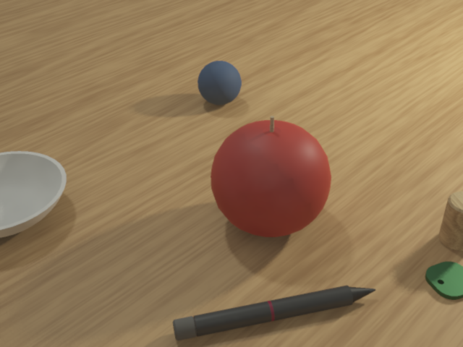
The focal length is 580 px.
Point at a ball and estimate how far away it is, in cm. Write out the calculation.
Location: (219, 82)
Endpoints: (204, 67), (235, 98)
Apparent span = √((235 - 204)² + (98 - 67)²) = 44 px
True span ≈ 3.8 cm
Depth = focal length × true span / apparent span = 580 × 3.8 / 44 = 50.1 cm
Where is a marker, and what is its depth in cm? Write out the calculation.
Location: (267, 311)
Endpoints: (173, 330), (375, 290)
Apparent span = √((375 - 173)² + (330 - 290)²) = 206 px
True span ≈ 11.9 cm
Depth = focal length × true span / apparent span = 580 × 11.9 / 206 = 33.5 cm
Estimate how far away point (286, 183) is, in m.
0.342
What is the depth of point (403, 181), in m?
0.435
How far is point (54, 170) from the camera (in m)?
0.420
